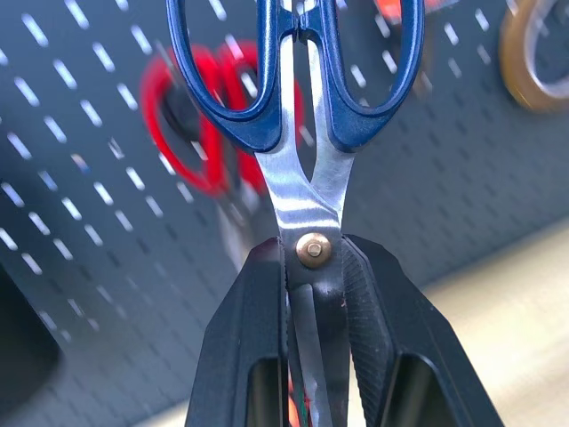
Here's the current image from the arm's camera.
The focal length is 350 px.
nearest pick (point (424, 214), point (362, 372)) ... Point (362, 372)
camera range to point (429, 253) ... 32 cm
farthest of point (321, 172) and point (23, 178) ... Point (23, 178)
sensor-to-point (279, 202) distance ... 9 cm
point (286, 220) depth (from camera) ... 9 cm
